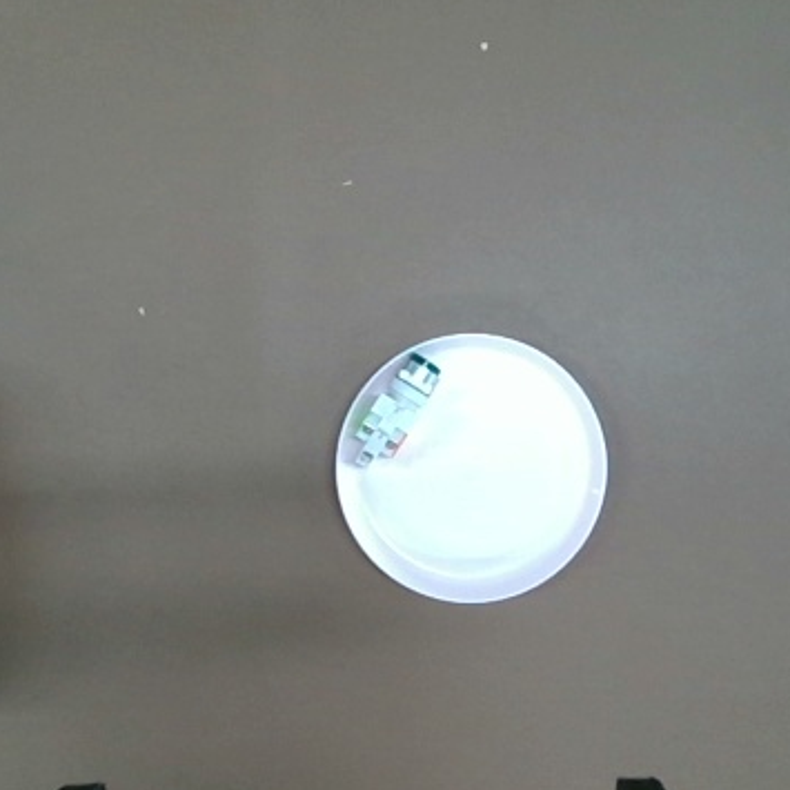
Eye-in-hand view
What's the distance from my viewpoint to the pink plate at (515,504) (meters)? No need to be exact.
About 0.60 m.

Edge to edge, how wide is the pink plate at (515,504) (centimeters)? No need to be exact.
About 18 cm.

